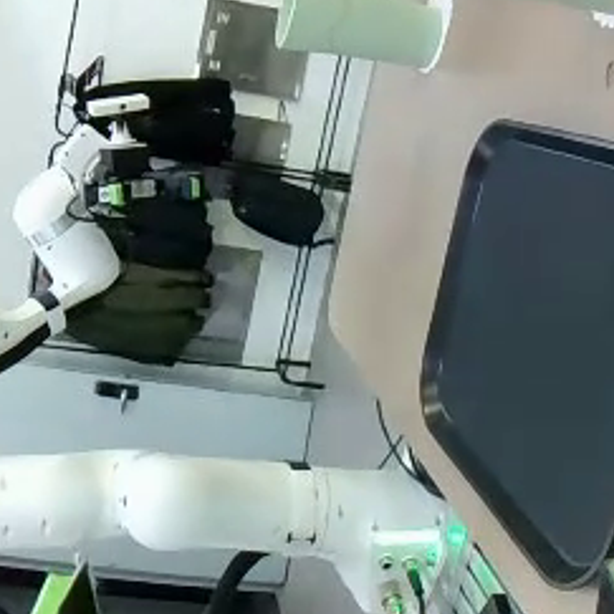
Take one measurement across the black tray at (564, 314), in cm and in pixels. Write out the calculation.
Physical size ≈ 26.7 cm
Edges: (514, 538), (604, 141)
Size in the image = √((604 − 514)² + (538 − 141)²) = 407 px
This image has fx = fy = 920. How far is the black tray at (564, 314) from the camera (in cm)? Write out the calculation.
Depth = focal length × physical size / size in the image = 920 × 26.7 / 407 = 60.4 cm
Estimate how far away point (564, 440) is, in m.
0.575
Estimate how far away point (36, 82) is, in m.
4.110
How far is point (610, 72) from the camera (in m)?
0.572
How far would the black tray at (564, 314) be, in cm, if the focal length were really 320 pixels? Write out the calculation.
Depth = focal length × physical size / size in the image = 320 × 26.7 / 407 = 21.0 cm
